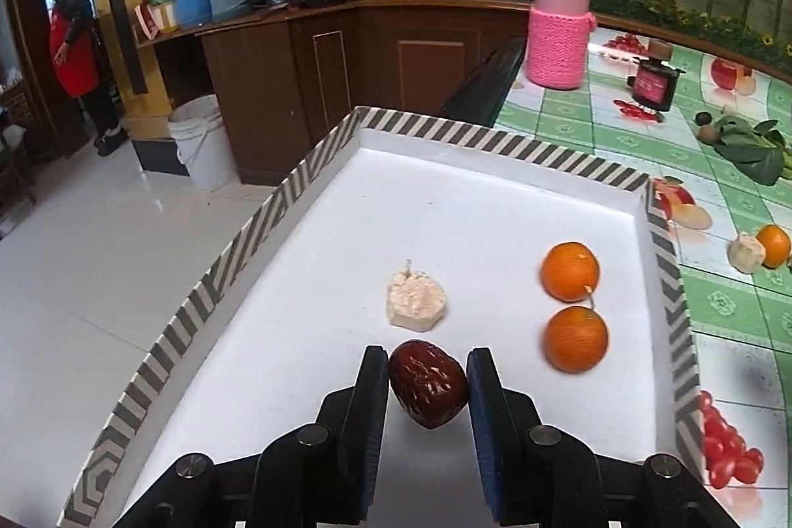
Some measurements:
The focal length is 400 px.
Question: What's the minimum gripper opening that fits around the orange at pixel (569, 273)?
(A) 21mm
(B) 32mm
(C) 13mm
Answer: (B) 32mm

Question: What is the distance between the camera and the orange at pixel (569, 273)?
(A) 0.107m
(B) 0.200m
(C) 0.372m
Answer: (B) 0.200m

